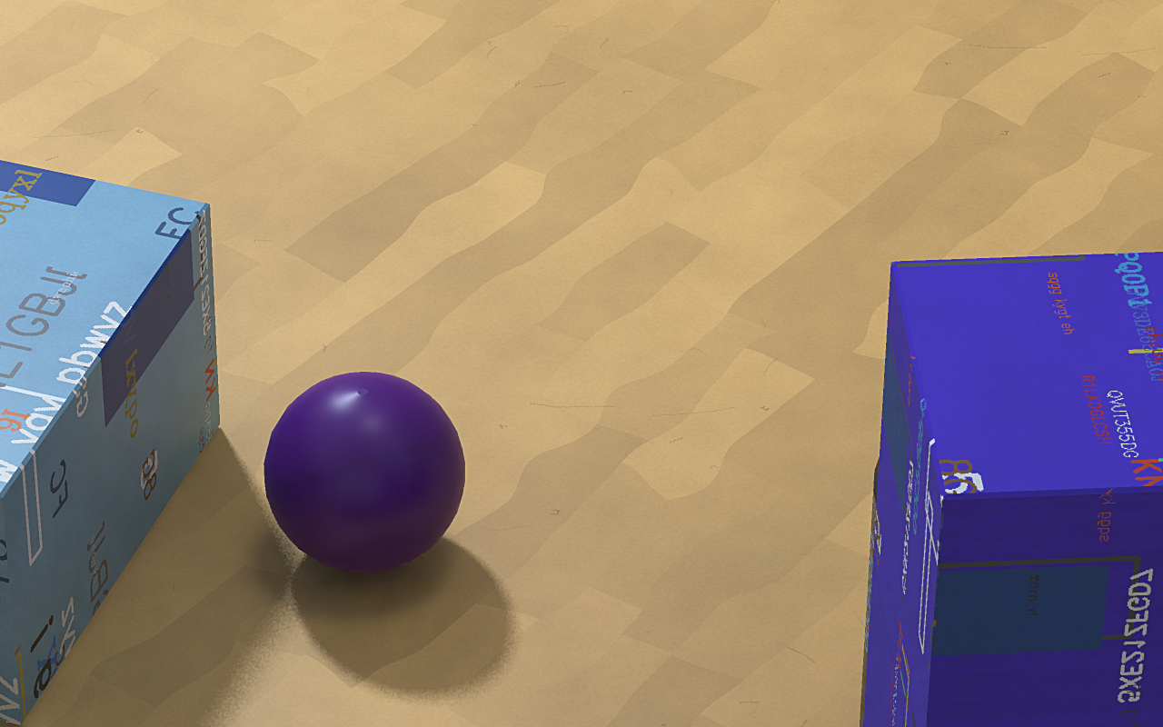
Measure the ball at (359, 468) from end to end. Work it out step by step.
Actual size: about 4.8 cm
Edge pixels: (280, 419), (449, 525)
Size in the image = sqrt((449 - 280)^2 + (525 - 419)^2) = 199 px
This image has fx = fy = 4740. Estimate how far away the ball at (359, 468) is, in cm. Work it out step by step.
Depth = focal length * actual size / size in the image = 4740 * 4.8 / 199 = 114.3 cm
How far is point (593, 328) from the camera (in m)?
1.236
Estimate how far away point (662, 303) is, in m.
1.245
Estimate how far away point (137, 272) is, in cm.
113.6
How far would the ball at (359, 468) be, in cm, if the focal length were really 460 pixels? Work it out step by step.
Depth = focal length * actual size / size in the image = 460 * 4.8 / 199 = 11.1 cm
